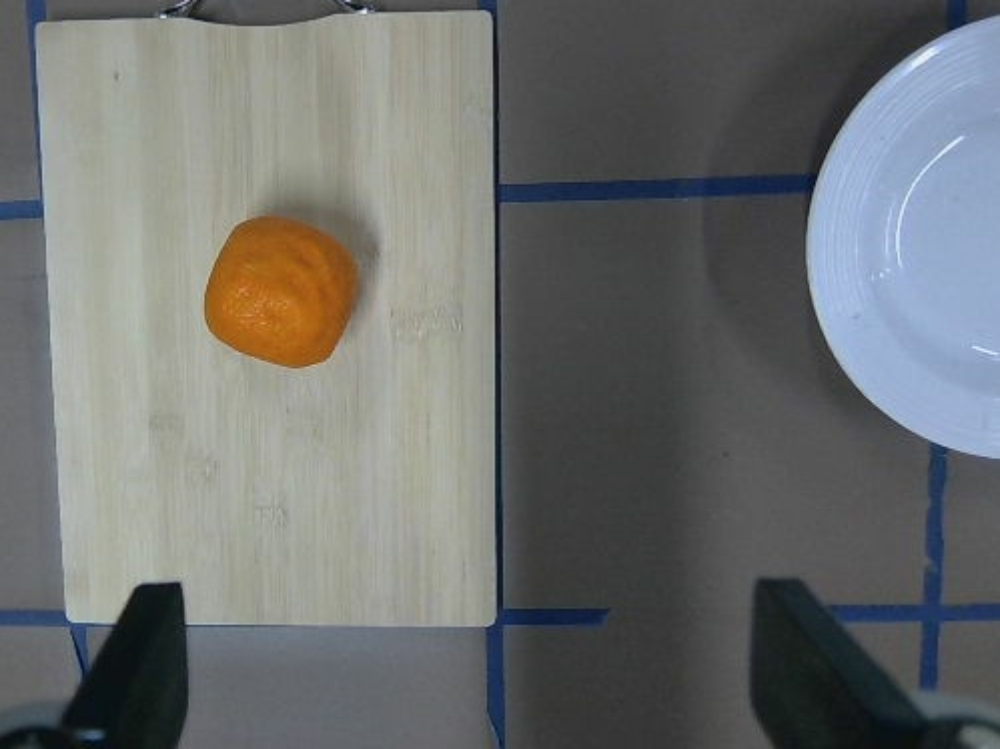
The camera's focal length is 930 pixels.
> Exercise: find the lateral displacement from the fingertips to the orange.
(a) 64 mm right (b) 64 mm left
(b)
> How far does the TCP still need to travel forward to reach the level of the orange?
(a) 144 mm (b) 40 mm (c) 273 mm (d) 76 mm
(c)
